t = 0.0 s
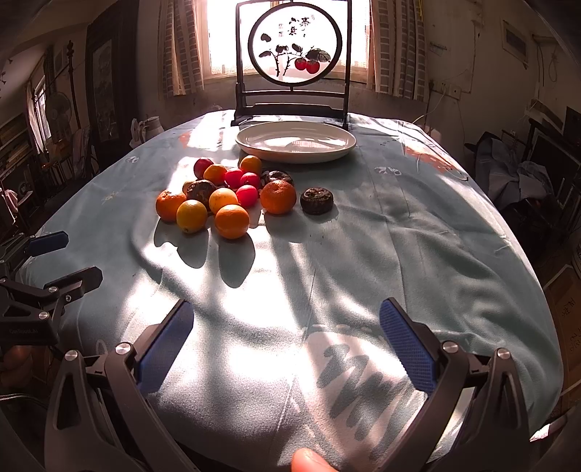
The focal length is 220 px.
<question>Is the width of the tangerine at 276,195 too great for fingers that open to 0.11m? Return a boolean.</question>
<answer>False</answer>
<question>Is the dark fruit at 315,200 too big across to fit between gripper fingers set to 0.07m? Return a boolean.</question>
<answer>False</answer>
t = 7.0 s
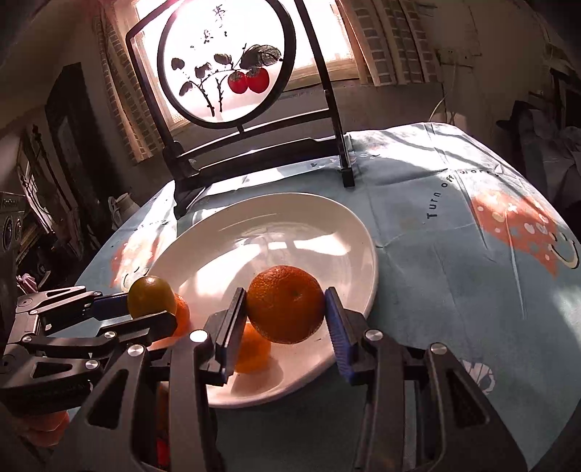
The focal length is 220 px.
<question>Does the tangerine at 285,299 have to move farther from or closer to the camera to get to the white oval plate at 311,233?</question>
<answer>Farther</answer>
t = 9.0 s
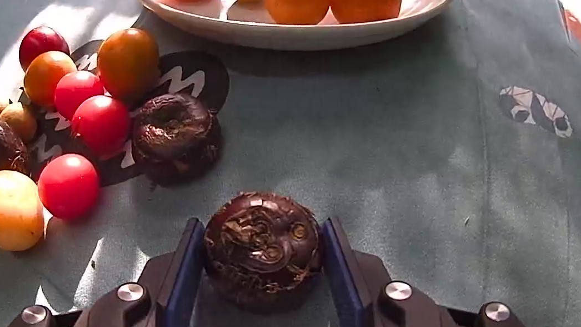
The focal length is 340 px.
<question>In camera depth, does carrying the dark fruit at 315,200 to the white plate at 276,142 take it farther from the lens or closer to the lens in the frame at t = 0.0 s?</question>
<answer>Farther</answer>
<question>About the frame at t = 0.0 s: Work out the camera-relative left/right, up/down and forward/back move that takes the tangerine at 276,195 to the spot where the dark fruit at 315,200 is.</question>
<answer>Right by 0.047m; down by 0.004m; forward by 0.007m</answer>
